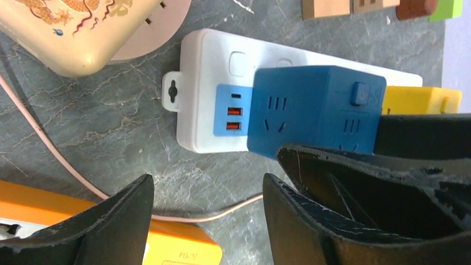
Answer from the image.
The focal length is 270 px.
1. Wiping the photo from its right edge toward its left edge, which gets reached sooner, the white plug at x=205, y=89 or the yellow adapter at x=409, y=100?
the yellow adapter
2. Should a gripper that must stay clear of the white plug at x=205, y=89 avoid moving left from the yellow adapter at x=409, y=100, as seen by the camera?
yes
